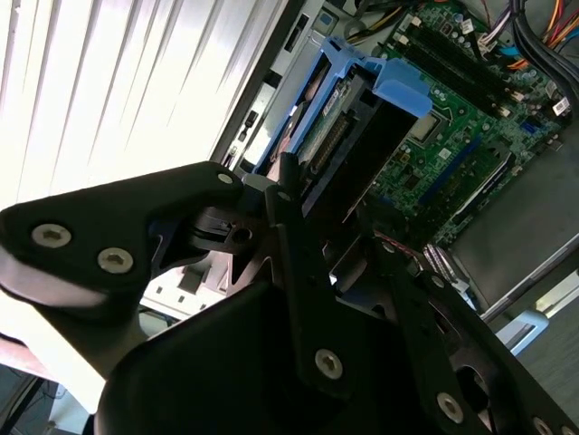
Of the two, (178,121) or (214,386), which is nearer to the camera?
(214,386)

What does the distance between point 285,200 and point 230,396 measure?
65 millimetres

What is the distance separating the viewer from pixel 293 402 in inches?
2.46

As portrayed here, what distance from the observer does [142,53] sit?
420 millimetres

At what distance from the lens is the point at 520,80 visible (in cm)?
40.5

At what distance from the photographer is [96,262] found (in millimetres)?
67

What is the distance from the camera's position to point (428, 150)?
1.485 feet

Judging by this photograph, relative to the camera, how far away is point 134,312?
0.233 ft

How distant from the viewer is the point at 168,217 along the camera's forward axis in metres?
0.090

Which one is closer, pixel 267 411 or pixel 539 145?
pixel 267 411

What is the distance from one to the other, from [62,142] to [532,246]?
0.597 meters

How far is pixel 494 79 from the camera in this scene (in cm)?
40.2

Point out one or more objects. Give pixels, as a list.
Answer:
- disk [357,119]

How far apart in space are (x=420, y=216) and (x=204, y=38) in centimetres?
34.5

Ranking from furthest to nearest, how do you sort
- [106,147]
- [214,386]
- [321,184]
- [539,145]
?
[106,147] → [539,145] → [321,184] → [214,386]

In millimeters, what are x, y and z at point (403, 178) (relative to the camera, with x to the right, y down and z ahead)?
(153, -48, 474)

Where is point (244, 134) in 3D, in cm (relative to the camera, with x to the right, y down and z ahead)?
(-3.6, -6.6, 29.2)

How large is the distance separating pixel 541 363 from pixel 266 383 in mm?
2485
